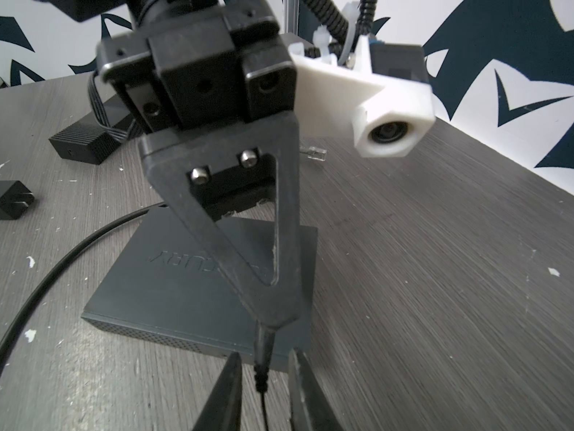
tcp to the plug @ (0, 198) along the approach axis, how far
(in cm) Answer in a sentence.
The approach-axis offset between the TCP and the plug @ (0, 198) is 18 cm.
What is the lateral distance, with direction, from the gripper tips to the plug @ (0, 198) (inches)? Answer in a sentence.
The left/right gap between the gripper fingers and the plug @ (0, 198) measures 11 in left.
